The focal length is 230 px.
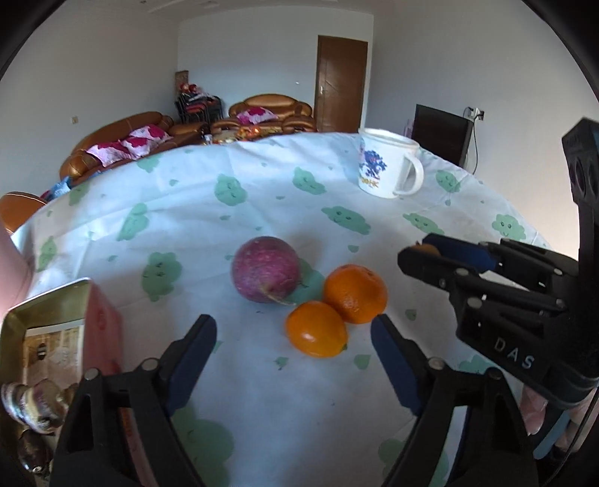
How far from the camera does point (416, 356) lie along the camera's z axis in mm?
70

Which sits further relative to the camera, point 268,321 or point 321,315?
point 268,321

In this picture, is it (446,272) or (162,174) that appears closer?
(446,272)

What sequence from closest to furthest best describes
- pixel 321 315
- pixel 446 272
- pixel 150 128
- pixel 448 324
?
pixel 446 272, pixel 321 315, pixel 448 324, pixel 150 128

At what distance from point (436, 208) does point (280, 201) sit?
0.253m

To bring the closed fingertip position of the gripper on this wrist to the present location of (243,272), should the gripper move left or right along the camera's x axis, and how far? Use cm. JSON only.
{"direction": "left", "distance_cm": 3.3}

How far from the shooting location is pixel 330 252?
225 millimetres

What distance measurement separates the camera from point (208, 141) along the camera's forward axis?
5.325 feet

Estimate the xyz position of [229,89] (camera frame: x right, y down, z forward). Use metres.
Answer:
(-1.134, -2.985, 3.182)

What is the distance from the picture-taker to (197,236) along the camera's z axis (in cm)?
23.9

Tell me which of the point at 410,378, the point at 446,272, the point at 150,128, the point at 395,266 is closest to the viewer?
the point at 410,378

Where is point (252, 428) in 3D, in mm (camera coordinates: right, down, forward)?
(-24, 101, 105)

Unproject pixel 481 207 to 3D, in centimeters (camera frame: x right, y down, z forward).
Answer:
(31.6, -8.2, 28.1)

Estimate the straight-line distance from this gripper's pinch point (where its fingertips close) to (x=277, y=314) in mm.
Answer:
42

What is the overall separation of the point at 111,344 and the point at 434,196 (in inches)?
18.34

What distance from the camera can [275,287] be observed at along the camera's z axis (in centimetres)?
15.1

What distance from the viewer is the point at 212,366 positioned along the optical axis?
0.134 meters

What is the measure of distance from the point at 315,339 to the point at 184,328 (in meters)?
0.098

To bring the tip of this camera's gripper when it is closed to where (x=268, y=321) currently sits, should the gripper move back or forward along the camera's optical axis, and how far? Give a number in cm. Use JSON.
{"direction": "forward", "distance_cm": 3.4}

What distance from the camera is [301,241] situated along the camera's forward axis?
0.780 feet

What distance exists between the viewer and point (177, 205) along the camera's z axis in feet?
0.927

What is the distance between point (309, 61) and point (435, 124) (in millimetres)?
3003

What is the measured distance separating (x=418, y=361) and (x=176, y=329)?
16.0cm

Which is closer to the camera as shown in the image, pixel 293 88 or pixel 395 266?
pixel 395 266

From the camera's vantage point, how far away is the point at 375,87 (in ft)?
9.163

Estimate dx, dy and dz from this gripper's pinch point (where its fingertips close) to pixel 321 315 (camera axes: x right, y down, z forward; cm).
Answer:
(1.7, 0.1, 0.5)

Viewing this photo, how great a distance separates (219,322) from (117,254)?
0.168 metres
